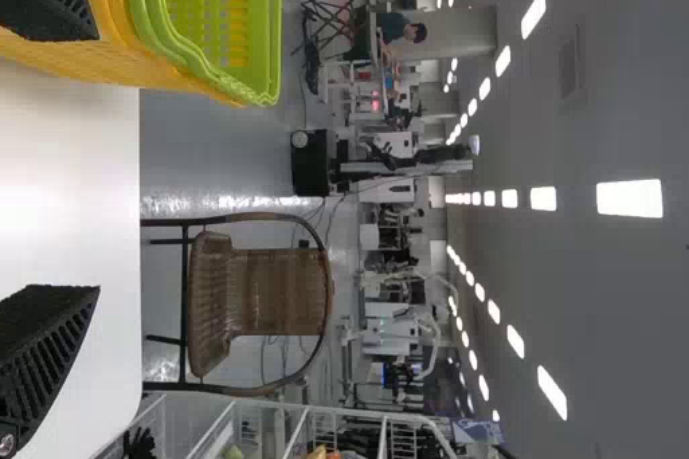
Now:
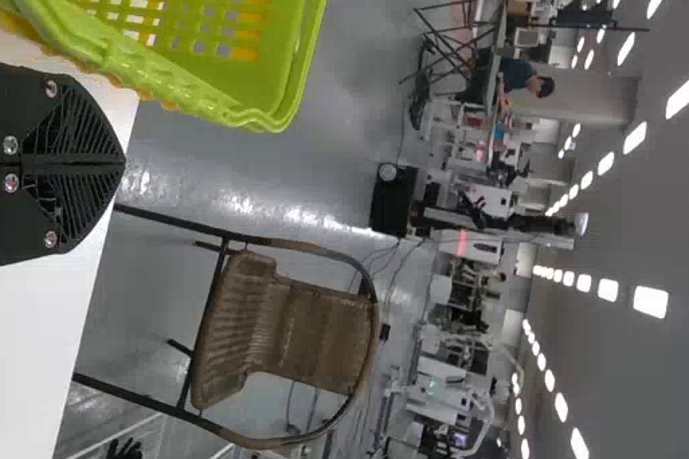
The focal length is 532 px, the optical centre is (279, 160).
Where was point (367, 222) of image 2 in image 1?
[292, 189]
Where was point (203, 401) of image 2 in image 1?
[202, 369]
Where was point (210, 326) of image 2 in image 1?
[192, 305]
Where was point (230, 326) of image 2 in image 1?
[207, 302]
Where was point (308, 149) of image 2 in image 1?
[226, 134]
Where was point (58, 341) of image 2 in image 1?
[127, 302]
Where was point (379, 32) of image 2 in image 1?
hidden
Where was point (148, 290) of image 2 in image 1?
hidden
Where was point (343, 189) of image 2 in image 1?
[264, 164]
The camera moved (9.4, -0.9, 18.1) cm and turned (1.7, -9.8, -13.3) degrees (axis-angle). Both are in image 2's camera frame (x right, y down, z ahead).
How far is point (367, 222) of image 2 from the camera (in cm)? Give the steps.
In image 1: (292, 189)
Lens distortion: small
Corrected for the turn = (292, 189) rotated by (-1.7, 9.8, 13.3) degrees = (375, 218)
Parallax in x = 375 - 367 = 8 px, too small to triangulate
Depth by eye ≈ 438.9 cm
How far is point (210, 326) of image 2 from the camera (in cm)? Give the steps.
In image 1: (192, 305)
Lens distortion: small
Corrected for the turn = (192, 305) rotated by (-1.7, 9.8, 13.3) degrees = (250, 306)
Parallax in x = 250 - 210 = 40 px
Pixels from centre = 250 - 279 = -29 px
Depth = (focal length × move right - pixels from centre × move ahead) / parallax = (532 × 9.4 - (-29) × 18.1) / 40 = (5000.8 - (-524.9)) / 40 = 5525.7 / 40 = 138.1 cm
